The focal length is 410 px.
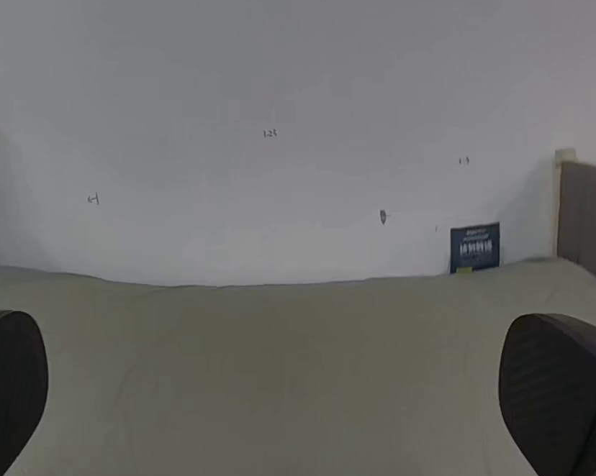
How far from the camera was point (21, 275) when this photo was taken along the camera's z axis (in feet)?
4.19

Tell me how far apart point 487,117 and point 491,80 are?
0.12 metres

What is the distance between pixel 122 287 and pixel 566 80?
1.62 meters

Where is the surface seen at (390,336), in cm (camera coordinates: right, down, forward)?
(21.1, 23.3, 93.2)

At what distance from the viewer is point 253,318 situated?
1.07 metres

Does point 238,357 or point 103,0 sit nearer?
point 238,357

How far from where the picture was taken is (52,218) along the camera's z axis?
1364 millimetres

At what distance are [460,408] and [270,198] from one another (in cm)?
84.6

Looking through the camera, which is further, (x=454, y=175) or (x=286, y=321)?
(x=454, y=175)

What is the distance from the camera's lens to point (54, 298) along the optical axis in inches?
44.28

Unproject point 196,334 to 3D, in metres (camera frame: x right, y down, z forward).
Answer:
(-0.241, 0.244, 0.978)

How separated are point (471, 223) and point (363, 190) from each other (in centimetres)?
37.9

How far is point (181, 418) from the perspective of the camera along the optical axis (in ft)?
2.23

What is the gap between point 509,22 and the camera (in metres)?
1.08

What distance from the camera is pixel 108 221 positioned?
1.34 metres

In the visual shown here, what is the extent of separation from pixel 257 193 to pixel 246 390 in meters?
0.68

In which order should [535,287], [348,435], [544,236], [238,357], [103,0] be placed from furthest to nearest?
1. [544,236]
2. [103,0]
3. [535,287]
4. [238,357]
5. [348,435]

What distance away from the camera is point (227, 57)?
3.823ft

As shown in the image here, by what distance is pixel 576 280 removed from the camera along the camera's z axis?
38.67 inches

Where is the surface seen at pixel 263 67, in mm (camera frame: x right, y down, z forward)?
(-106, -520, 1170)

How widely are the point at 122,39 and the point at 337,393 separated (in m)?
1.22

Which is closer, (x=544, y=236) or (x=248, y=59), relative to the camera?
(x=248, y=59)

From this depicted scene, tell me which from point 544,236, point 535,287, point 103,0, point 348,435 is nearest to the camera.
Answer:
point 348,435
